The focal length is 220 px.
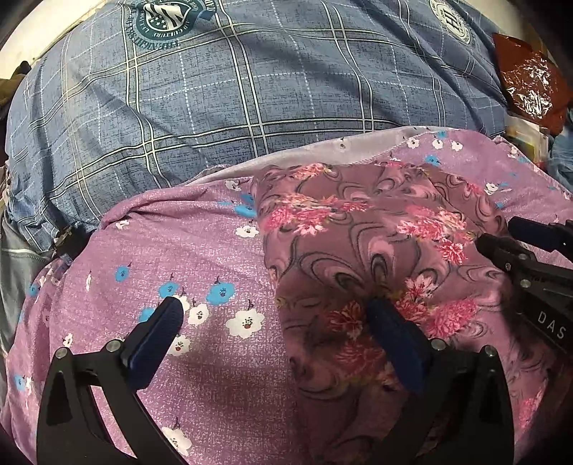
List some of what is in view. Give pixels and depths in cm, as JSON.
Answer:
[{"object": "mauve garment", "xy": [358, 243], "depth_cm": 11.9}, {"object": "blue checked quilt", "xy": [251, 89], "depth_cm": 23.2}, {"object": "lilac cloth", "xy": [201, 250], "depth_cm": 19.2}]

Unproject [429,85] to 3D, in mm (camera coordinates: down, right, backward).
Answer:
(-235, 243, -223)

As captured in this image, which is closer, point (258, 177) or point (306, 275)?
point (306, 275)

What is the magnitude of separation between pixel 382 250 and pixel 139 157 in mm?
295

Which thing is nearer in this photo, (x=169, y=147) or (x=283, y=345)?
(x=283, y=345)

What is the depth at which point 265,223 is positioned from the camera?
0.161m

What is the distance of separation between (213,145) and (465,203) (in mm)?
277

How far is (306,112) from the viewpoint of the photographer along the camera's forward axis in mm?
247

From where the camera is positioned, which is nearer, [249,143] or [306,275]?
[306,275]

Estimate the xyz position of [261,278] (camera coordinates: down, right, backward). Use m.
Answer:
(0.032, -0.011, -0.161)

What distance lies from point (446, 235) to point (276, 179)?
142mm

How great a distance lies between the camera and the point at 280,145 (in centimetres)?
26.5

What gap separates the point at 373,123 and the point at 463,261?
23.7 centimetres

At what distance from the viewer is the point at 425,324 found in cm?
8.3

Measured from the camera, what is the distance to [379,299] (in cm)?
9.6

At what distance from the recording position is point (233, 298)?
0.502 ft

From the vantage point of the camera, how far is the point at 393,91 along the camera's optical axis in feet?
0.759

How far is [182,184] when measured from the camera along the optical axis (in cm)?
26.2
